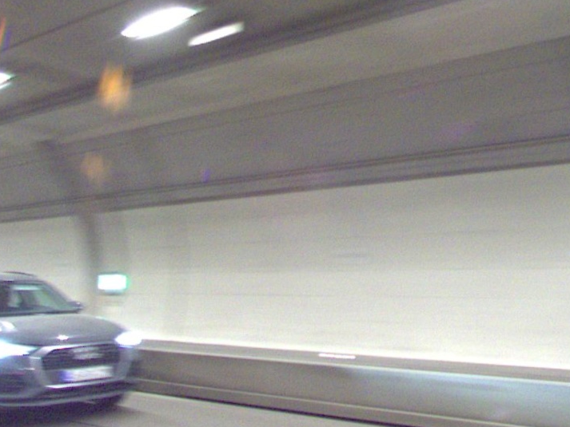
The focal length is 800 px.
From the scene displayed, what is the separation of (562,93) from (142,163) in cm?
984

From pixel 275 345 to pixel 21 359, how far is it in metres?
6.36

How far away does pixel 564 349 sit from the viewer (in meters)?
11.2

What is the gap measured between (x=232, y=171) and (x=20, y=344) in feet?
23.4

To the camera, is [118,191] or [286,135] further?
[118,191]

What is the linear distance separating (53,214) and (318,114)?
9.92 metres

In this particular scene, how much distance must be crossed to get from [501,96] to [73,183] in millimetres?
11836

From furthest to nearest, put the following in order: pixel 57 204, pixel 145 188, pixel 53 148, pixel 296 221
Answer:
pixel 57 204, pixel 53 148, pixel 145 188, pixel 296 221

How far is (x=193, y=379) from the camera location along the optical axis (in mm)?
9634

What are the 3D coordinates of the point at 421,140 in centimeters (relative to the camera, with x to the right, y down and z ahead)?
(223, -116, 1289)

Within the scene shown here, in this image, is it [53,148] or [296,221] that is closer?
[296,221]

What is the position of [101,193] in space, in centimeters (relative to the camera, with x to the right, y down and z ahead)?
(-431, -45, 1951)

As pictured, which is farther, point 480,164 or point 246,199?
point 246,199

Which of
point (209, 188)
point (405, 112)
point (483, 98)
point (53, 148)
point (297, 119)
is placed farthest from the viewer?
point (53, 148)

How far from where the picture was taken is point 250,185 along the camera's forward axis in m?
16.0

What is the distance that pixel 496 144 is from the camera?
12053mm

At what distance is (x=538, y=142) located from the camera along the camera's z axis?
11.6 meters

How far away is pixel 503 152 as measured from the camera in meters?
12.0

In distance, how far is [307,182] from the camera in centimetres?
1488

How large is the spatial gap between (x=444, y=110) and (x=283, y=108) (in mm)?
3202

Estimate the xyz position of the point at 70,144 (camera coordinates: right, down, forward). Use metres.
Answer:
(-4.92, -1.53, 19.15)

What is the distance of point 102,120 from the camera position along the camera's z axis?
1736 centimetres

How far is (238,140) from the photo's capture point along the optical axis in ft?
51.2
